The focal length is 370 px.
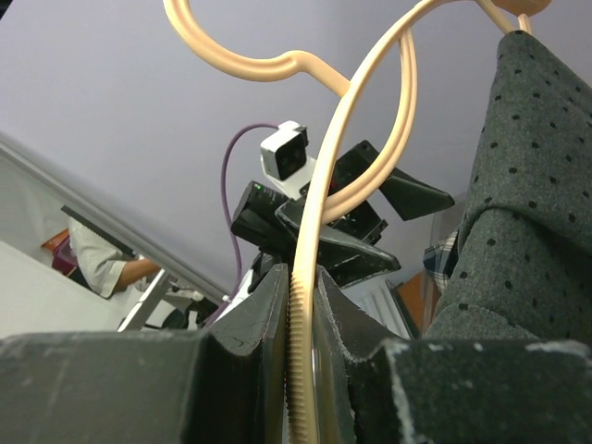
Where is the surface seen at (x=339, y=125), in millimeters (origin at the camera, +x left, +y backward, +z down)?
(-15, -153, -43)

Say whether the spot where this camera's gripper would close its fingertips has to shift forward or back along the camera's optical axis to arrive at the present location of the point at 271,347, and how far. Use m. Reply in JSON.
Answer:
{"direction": "back", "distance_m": 0.075}

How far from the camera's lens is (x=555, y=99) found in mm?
228

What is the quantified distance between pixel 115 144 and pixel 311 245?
677 mm

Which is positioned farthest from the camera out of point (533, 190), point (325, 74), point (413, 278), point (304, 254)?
point (413, 278)

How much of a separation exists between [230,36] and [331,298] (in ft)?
2.09

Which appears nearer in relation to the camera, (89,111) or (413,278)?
(89,111)

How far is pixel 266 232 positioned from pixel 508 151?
11.66 inches

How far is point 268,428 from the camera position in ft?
0.24

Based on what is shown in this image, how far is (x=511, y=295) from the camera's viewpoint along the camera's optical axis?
17.0 cm

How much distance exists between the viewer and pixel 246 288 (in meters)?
0.52

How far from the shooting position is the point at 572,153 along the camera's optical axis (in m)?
0.21

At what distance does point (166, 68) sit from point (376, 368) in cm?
69.7

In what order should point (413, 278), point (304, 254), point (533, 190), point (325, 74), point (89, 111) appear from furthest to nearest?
point (413, 278), point (89, 111), point (533, 190), point (325, 74), point (304, 254)

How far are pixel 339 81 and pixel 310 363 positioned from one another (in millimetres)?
120

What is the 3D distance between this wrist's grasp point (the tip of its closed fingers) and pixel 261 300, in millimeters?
48

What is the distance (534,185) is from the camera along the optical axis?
0.20 meters

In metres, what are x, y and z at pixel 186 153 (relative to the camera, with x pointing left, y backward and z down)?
(0.227, -0.703, -0.145)

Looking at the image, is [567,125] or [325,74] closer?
[325,74]

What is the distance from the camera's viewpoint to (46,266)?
2.46 meters

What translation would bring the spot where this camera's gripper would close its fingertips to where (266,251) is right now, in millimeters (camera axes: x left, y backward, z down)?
(47, -331, 13)

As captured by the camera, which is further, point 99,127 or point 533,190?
point 99,127

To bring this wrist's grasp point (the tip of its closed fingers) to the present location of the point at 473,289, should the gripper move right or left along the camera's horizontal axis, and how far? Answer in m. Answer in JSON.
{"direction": "right", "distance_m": 0.084}

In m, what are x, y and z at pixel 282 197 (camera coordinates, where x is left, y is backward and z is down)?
(0.025, -0.443, -0.037)

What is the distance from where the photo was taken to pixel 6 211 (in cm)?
244.6

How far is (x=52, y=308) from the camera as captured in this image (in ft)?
7.85

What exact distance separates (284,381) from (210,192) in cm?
68.2
